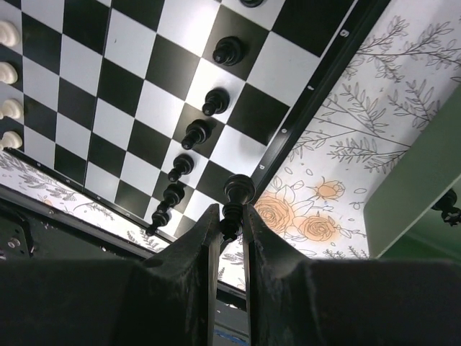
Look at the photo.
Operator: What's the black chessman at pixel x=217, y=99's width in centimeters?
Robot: 1.4 cm
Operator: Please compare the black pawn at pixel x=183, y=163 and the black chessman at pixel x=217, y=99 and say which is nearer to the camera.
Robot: the black chessman
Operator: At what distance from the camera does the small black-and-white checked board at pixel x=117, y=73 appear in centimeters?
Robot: 19.4 cm
